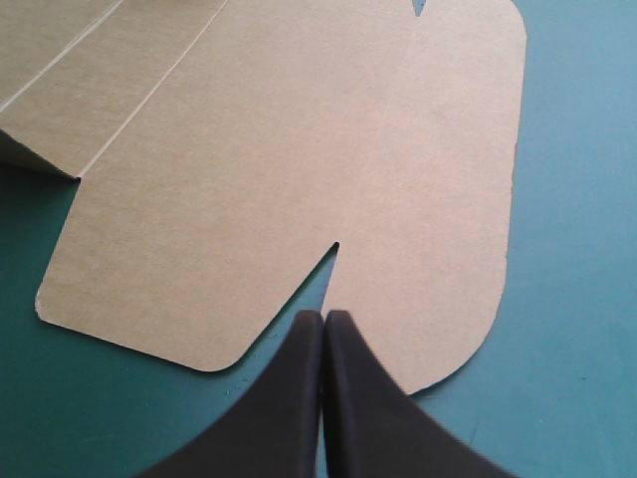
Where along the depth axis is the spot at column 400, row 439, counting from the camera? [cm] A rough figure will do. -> That's 7 centimeters.
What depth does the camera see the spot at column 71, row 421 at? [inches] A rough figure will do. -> 9 inches or so.
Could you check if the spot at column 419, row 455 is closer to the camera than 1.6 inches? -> no
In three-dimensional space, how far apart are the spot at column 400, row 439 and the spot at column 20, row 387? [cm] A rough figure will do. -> They're about 24 centimeters apart.
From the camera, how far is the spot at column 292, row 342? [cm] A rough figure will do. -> The camera is 10 centimeters from the spot at column 292, row 342.
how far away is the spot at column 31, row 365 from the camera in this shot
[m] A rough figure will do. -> 0.25 meters from the camera.
